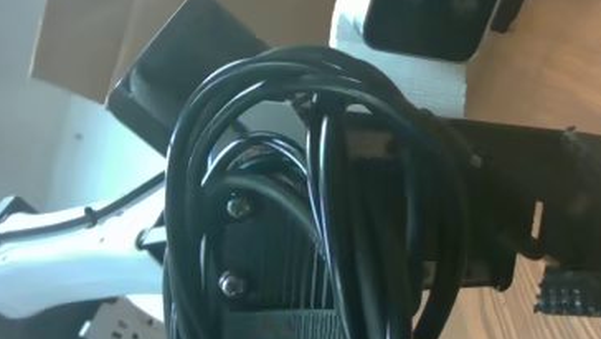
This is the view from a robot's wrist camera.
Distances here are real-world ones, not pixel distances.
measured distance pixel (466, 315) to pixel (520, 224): 0.444 m
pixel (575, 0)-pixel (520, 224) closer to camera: Pixel (520, 224)
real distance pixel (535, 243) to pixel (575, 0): 0.566 m
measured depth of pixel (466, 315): 0.589 m
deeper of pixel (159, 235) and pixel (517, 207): Pixel (159, 235)
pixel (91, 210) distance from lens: 0.357 m
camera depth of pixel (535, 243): 0.183 m
